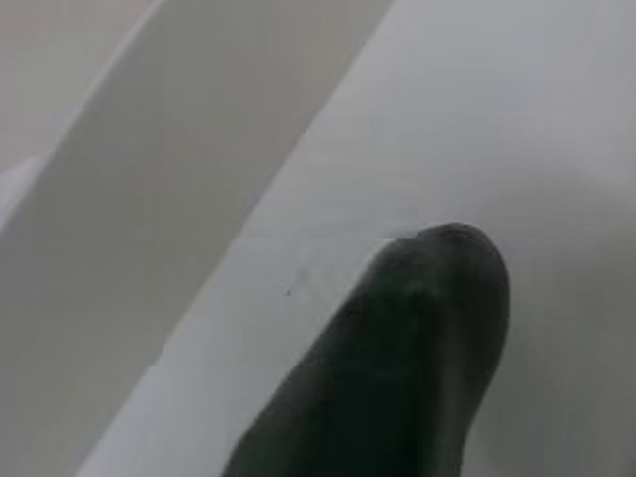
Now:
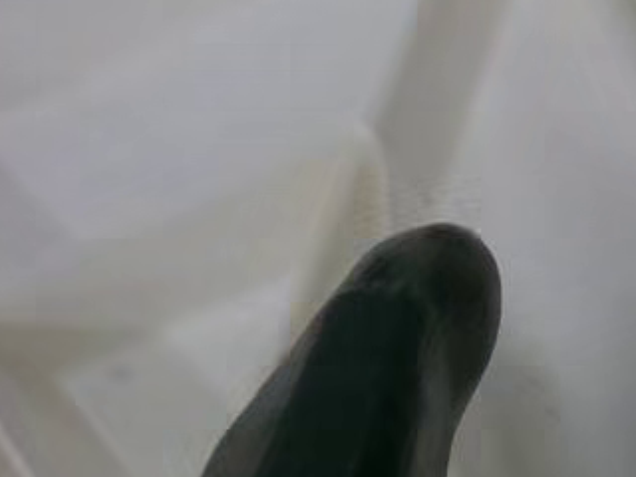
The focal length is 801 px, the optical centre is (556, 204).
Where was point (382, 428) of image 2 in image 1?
on the gripper
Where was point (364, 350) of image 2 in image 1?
on the gripper
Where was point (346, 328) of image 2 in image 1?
on the gripper
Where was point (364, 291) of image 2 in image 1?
on the gripper
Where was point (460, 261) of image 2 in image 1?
on the gripper
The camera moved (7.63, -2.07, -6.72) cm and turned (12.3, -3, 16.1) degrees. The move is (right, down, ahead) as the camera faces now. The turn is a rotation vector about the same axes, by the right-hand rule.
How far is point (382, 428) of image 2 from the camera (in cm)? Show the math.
Same point in image 1: it moves with the camera, so can't triangulate
Depth by eye ≈ 6.1 cm
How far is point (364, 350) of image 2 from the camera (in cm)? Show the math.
Same point in image 1: it moves with the camera, so can't triangulate
Depth by eye ≈ 6.6 cm
